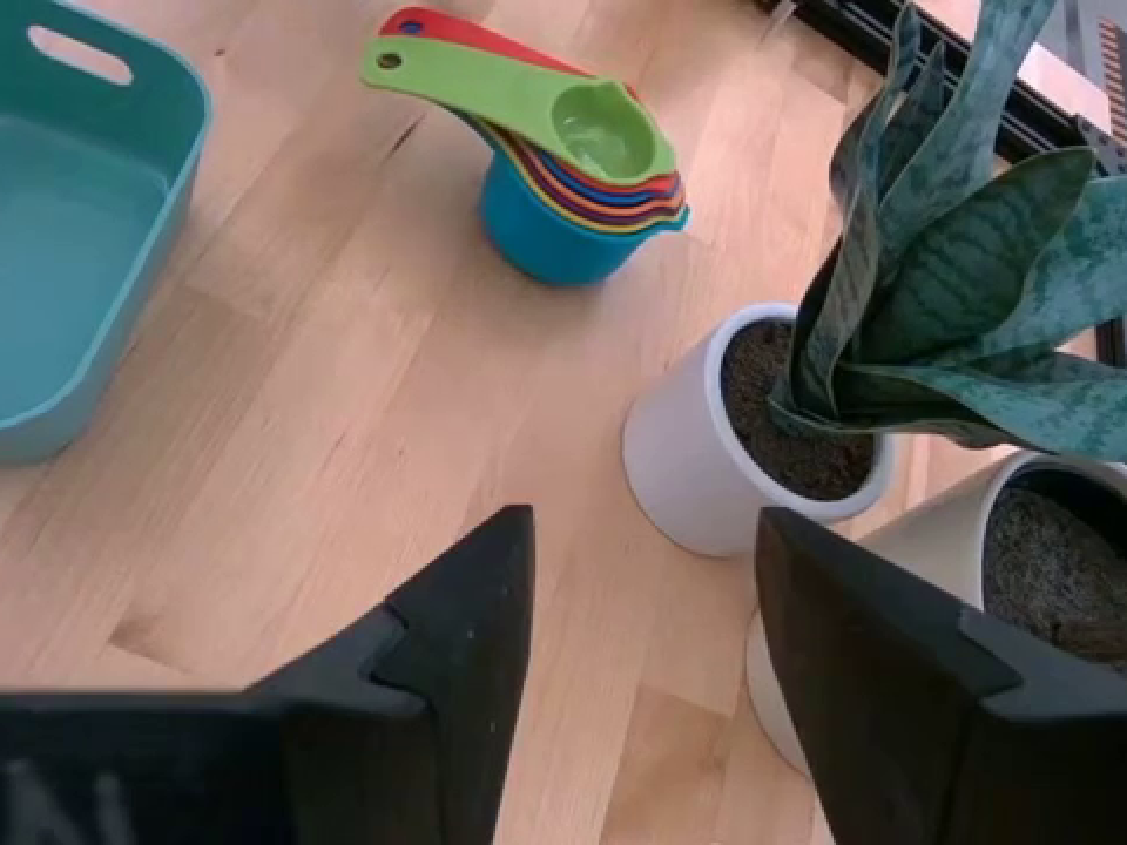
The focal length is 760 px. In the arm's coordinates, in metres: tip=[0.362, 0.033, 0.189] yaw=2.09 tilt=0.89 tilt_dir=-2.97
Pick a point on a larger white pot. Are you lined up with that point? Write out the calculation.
Larger white pot: pixel (933, 541)
Spot straight below the gripper: (390, 699)
Error right in the image: about 0.152 m
Error up in the image: about 0.044 m
Image right, in the arm's axes = (cos(yaw), sin(yaw)) = (cos(2.09), sin(2.09)) = (-0.496, 0.868)
Image up, in the arm's axes = (-sin(yaw), cos(yaw)) = (-0.868, -0.496)
Move = error right * image right + error up * image up = 0.152 * (-0.496, 0.868) + 0.044 * (-0.868, -0.496) = (-0.114, 0.110) m
Target = tip + move = (0.362, 0.033) + (-0.114, 0.110) = (0.248, 0.143) m
Length of the move = sqrt((-0.114)^2 + 0.110^2) = 0.158 m
Lined up (within 0.02 m)? 0.158 >= 0.02, so no
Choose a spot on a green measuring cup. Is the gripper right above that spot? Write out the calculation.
Green measuring cup: pixel (571, 113)
Spot straight below the gripper: (390, 699)
Error right in the image: about 0.039 m
Error up in the image: about 0.235 m
Image right, in the arm's axes = (cos(yaw), sin(yaw)) = (cos(2.09), sin(2.09)) = (-0.496, 0.868)
Image up, in the arm's axes = (-sin(yaw), cos(yaw)) = (-0.868, -0.496)
Move = error right * image right + error up * image up = 0.039 * (-0.496, 0.868) + 0.235 * (-0.868, -0.496) = (-0.223, -0.083) m
Target = tip + move = (0.362, 0.033) + (-0.223, -0.083) = (0.139, -0.050) m
Length of the move = sqrt((-0.223)^2 + (-0.083)^2) = 0.238 m
Lined up (within 0.02 m)? 0.238 >= 0.02, so no
